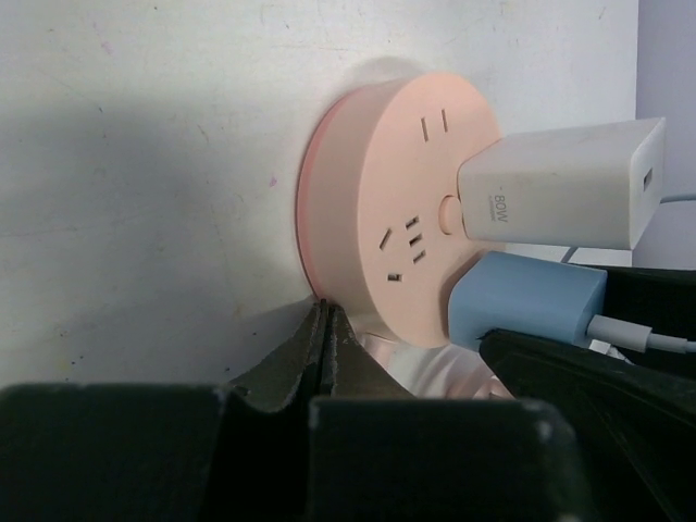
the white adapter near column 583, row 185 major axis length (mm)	69
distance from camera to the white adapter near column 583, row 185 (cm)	12.9
